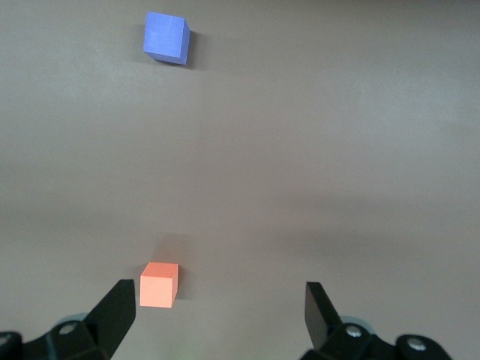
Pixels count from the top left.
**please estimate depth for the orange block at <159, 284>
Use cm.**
54.4

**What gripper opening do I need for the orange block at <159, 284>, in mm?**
73

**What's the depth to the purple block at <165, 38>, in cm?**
45.9

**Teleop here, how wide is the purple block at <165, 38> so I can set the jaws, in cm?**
7.4

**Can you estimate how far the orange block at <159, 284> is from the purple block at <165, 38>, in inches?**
17.0

